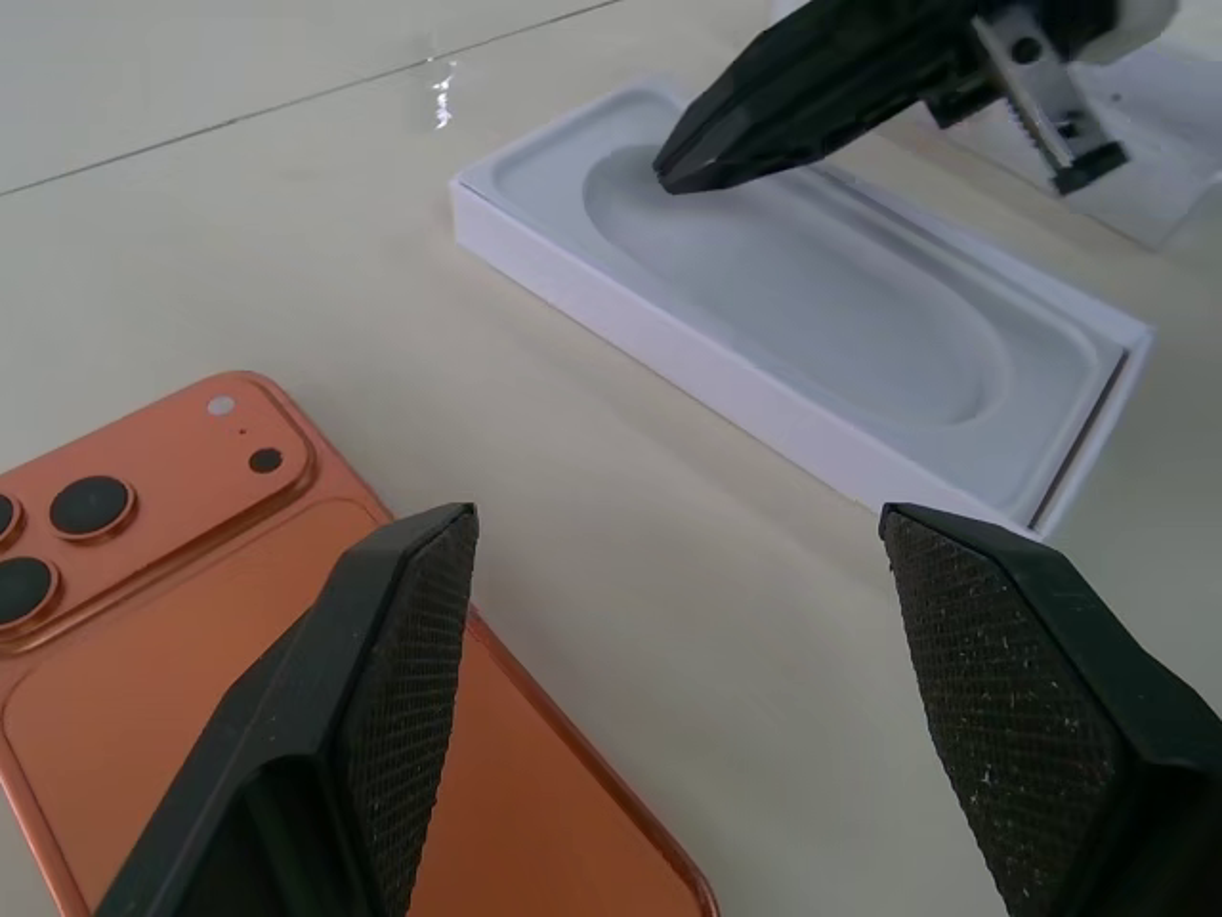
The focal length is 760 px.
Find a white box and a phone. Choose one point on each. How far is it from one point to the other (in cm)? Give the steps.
White box: pixel (902, 358), depth: about 21.2 cm
Phone: pixel (172, 539), depth: about 14.6 cm
Offset in the image plane: about 17.3 cm
Depth offset = 21.2 - 14.6 = 6.6 cm
Total distance = sqrt(offset in the image plane^2 + depth offset^2) = sqrt(17.3^2 + 6.6^2) = 18.5 cm
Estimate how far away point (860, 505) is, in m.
0.185
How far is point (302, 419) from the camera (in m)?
0.168
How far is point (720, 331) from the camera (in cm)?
18.7
